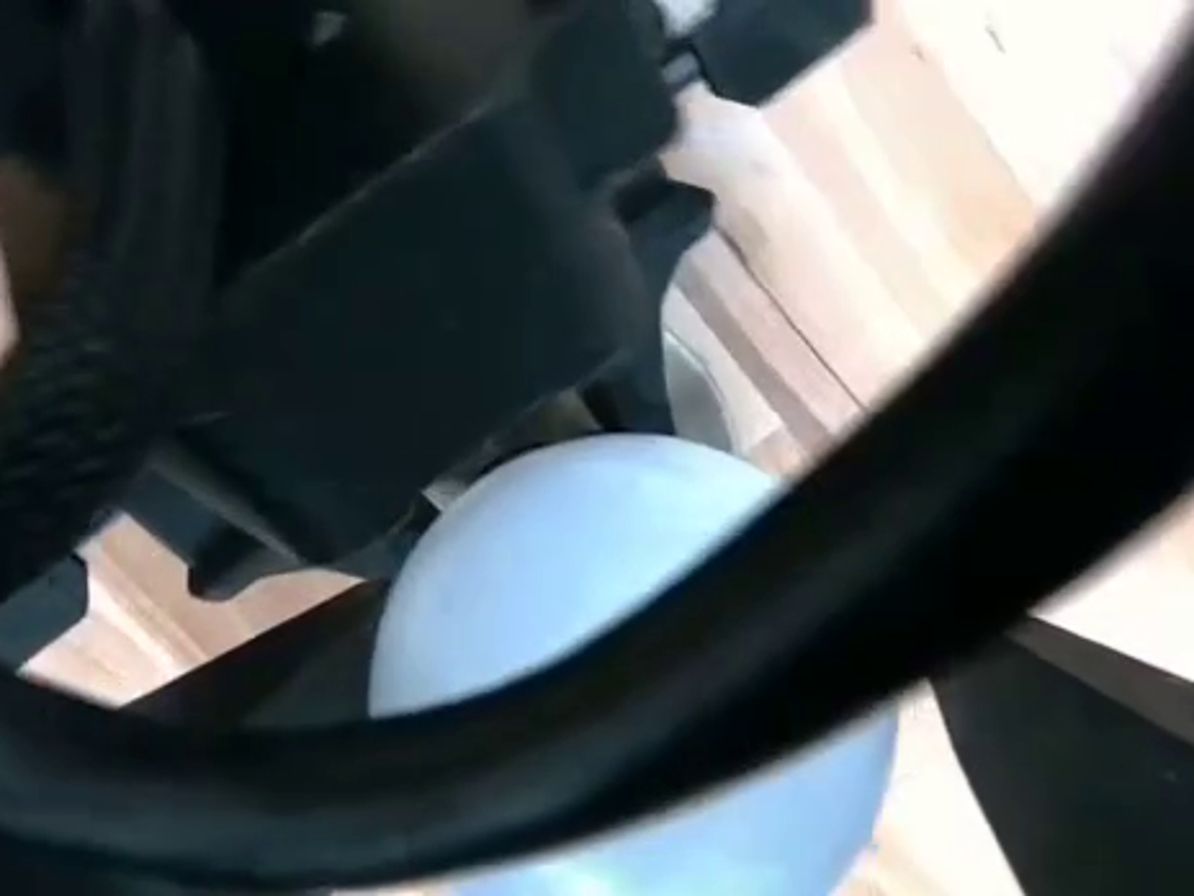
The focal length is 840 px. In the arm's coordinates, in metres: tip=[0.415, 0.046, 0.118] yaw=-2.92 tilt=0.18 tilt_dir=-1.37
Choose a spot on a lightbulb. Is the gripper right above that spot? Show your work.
Lightbulb: pixel (587, 523)
Where the gripper would land: (631, 461)
Gap right in the picture ≈ -0.011 m
Gap up in the picture ≈ 0.018 m (as if seen from straight overhead; perspective puts the point's pixel below the landing spot)
Picture right, in the arm's axes = (cos(yaw), sin(yaw)) = (cos(-2.92), sin(-2.92)) = (-0.976, -0.220)
Picture up, in the arm's axes = (-sin(yaw), cos(yaw)) = (0.220, -0.976)
Move = gap right × picture right + gap up × picture up = -0.011 × (-0.976, -0.220) + 0.018 × (0.220, -0.976) = (0.015, -0.015) m
Goal = tip + move = (0.415, 0.046) + (0.015, -0.015) = (0.430, 0.031) m
Distance to move = √(0.015² + (-0.015)²) = 0.021 m
Lined up (within 0.02 m)? 0.021 ≥ 0.02, so no
